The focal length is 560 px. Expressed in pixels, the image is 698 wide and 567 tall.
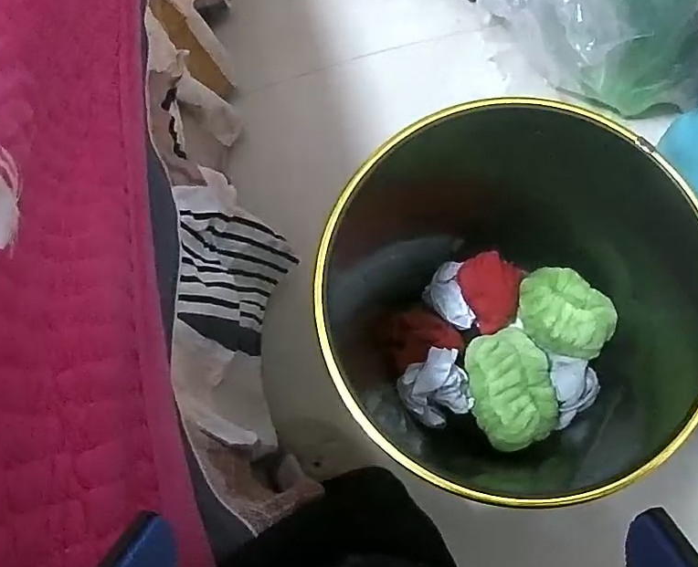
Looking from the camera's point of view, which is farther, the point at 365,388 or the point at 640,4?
the point at 640,4

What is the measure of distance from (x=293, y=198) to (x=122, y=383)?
1.307 ft

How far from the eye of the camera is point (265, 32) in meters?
0.695

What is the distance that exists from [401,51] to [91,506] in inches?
24.25

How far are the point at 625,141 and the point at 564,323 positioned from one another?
0.174 meters

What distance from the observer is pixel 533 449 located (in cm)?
46.2

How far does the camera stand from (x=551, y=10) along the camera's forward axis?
0.477 m

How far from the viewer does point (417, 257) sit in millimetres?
480

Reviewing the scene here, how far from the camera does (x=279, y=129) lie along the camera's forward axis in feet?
2.101

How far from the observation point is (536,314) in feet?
1.467

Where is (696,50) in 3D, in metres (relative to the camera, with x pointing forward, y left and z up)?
(0.453, -0.338, 0.249)

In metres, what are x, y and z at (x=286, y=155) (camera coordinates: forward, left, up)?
(0.627, 0.072, 0.146)

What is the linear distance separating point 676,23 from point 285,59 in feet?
1.494

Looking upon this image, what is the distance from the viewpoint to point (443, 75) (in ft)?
2.069

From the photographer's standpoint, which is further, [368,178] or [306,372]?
[306,372]

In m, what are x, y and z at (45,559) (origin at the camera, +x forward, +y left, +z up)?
(0.142, 0.098, -0.081)

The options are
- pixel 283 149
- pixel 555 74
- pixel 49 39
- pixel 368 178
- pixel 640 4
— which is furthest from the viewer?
pixel 283 149

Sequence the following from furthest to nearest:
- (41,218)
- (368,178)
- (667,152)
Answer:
(667,152), (368,178), (41,218)

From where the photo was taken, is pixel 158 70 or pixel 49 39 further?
pixel 158 70

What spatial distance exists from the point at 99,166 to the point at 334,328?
0.521ft

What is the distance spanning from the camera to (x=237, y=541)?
28.6 cm

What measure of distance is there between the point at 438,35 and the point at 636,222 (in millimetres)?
407

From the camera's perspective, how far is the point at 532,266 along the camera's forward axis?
0.525m
